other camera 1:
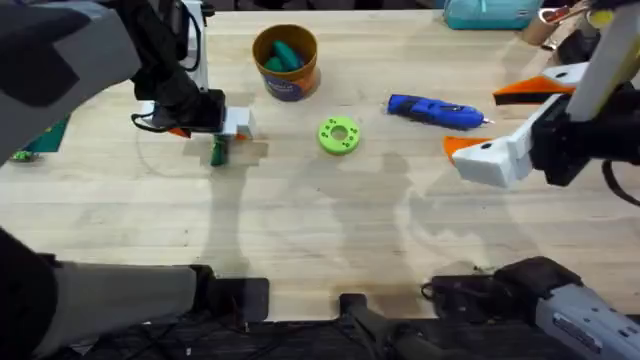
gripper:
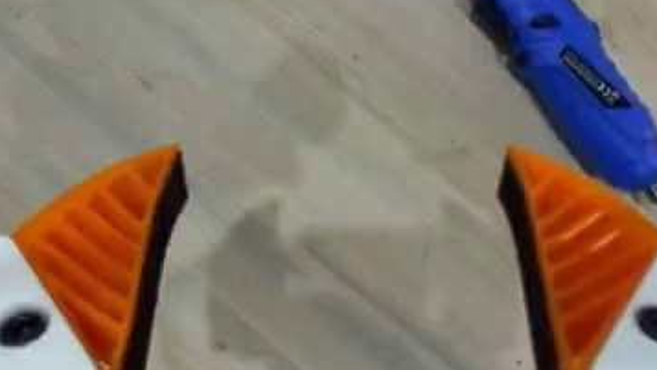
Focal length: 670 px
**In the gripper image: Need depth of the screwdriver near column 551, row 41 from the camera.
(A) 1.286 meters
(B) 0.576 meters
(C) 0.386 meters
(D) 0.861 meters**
(C)

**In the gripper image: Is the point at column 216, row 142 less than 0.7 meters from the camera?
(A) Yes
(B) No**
(A)

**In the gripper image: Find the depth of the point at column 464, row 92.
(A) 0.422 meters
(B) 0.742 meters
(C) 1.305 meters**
(A)

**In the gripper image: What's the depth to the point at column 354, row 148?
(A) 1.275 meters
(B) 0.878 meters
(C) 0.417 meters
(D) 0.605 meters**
(C)

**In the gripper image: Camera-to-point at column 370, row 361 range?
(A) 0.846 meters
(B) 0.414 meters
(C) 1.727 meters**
(B)

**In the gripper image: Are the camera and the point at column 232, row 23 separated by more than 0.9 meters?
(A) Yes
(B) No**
(B)

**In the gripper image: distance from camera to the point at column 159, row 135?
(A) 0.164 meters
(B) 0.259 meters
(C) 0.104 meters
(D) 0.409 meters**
(D)

